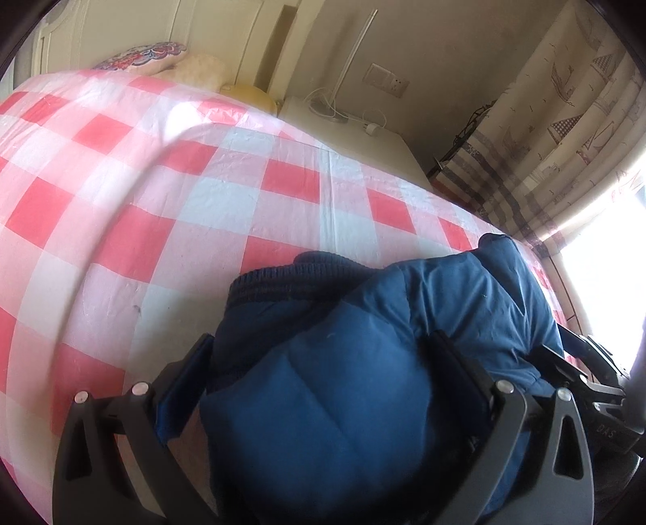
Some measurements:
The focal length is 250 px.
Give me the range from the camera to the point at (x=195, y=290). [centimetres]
Its depth is about 13.5cm.
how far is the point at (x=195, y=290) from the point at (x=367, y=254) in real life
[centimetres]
Looks like 13.7cm.
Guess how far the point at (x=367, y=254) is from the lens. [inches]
It's 8.1in away.
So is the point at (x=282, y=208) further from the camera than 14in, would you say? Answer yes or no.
no
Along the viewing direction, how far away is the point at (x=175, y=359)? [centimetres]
Somewhere near 10.9cm.
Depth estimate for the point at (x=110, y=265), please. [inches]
It's about 4.6in away.
